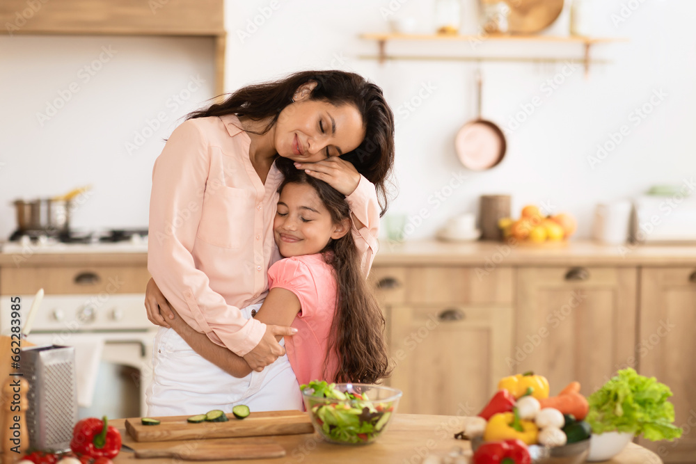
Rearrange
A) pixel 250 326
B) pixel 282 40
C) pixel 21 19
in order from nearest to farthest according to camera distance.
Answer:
pixel 250 326
pixel 21 19
pixel 282 40

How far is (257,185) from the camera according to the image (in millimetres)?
1475

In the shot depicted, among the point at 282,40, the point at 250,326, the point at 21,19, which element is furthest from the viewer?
the point at 282,40

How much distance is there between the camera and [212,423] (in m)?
1.12

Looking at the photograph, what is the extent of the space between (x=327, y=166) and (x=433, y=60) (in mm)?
1855

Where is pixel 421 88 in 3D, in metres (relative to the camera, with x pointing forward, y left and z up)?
(3.19, -0.36, 0.71)

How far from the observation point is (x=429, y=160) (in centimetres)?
322

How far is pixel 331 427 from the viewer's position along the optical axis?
1.07 m

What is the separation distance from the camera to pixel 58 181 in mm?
3008

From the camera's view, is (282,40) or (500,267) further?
(282,40)

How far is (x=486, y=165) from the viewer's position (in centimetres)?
322

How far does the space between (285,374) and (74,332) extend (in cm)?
134

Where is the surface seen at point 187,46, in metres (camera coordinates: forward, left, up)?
(3.03, 0.75, 0.87)

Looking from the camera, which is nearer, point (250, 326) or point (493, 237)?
point (250, 326)

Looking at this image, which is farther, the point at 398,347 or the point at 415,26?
the point at 415,26

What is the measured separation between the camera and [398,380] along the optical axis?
2.65m

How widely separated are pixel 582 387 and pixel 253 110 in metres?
1.92

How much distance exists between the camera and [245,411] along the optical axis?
3.81ft

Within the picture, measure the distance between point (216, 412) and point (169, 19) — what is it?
2.00 metres

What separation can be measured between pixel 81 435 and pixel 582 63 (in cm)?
298

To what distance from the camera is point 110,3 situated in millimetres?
2652

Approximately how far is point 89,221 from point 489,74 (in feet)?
6.75

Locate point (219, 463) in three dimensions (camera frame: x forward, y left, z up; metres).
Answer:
(1.01, 0.20, -0.36)
